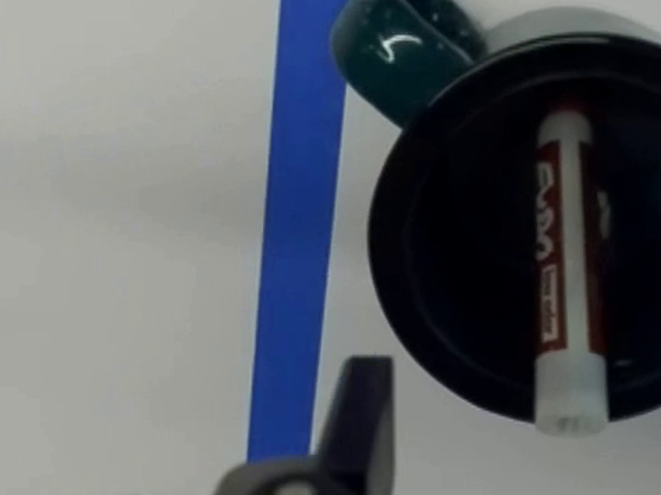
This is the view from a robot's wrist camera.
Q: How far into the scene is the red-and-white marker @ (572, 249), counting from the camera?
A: 26.1 centimeters
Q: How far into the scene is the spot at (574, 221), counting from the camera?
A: 26.6 centimeters
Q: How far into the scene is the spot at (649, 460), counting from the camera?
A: 36.2 centimeters
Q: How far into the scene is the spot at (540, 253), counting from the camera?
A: 26.7 centimeters
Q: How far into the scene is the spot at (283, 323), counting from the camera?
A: 36.9 centimeters
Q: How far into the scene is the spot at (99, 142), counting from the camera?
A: 35.8 centimeters
